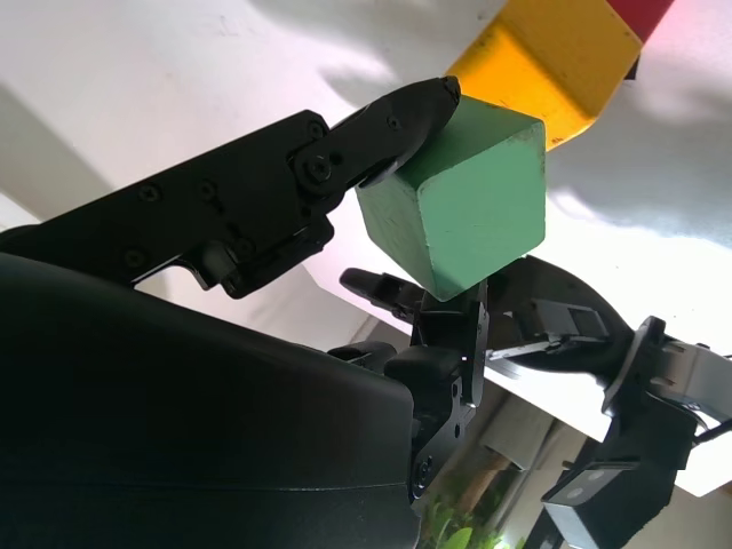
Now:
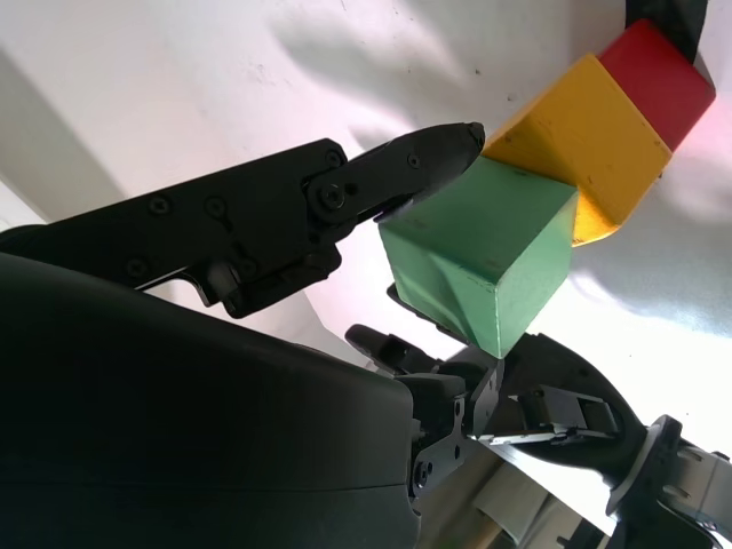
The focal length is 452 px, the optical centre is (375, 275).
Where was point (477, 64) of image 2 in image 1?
out of view
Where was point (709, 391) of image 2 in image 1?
[692, 293]
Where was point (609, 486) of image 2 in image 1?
[602, 387]
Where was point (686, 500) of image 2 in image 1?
[672, 387]
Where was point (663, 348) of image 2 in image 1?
[647, 257]
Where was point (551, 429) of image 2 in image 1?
[546, 337]
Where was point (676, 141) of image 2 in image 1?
[647, 31]
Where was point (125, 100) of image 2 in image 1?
[86, 73]
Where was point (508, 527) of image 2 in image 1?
[516, 459]
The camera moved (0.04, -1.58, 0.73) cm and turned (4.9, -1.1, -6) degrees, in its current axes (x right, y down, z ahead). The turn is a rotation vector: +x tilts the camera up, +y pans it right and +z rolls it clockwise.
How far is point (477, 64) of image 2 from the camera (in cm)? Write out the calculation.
In image 1: out of view, so can't triangulate
Estimated depth ≈ 25.8 cm
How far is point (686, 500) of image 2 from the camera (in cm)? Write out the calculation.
In image 1: (672, 387)
Lens distortion: small
Corrected for the turn = (672, 387) rotated by (-4.9, 1.1, 6) degrees = (677, 463)
Parallax in y = 463 - 500 = -37 px
Pixels from centre = 463 - 275 = 188 px
Depth = (focal length × move down - pixels from centre × move ahead) / parallax = (452 × (-1.58) - 188 × 0.73) / (-37) = (-714.16 - 137.24) / (-37) = -851.4 / (-37) = 23.0 cm
